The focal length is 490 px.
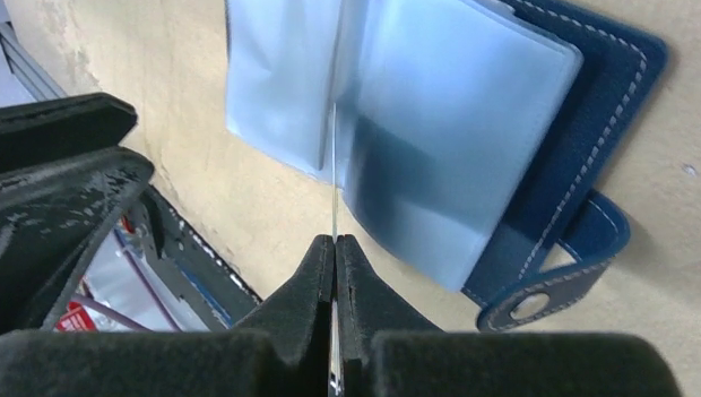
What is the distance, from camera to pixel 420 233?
16.6 centimetres

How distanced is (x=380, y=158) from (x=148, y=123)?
0.251 meters

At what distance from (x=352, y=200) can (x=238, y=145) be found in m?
0.105

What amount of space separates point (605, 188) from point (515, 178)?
2.3cm

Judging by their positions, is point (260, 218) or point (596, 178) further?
point (260, 218)

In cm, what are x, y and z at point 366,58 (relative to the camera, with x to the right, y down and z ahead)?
(0.5, -4.4, 15.3)

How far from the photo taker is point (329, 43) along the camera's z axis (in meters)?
0.161

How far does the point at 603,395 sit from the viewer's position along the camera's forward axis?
1.28 inches

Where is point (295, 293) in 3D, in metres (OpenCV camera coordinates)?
(-0.011, 0.018, 0.096)

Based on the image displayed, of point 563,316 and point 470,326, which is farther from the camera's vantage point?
point 470,326

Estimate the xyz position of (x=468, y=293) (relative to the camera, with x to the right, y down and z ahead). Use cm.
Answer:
(4.2, 3.4, 17.5)

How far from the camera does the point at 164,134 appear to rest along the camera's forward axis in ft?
1.118

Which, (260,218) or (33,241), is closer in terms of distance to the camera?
(33,241)

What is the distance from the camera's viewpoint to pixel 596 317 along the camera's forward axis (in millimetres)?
147

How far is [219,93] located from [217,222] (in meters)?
0.111

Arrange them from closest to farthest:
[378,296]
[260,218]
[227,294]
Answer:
[378,296] < [260,218] < [227,294]

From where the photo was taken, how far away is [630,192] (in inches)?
4.87

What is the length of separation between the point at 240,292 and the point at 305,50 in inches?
9.02

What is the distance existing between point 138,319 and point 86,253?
1.689 feet

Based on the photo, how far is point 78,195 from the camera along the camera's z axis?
125 millimetres

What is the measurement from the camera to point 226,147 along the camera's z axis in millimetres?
278

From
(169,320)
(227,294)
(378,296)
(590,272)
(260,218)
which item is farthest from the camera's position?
(169,320)

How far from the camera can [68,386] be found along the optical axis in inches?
1.27
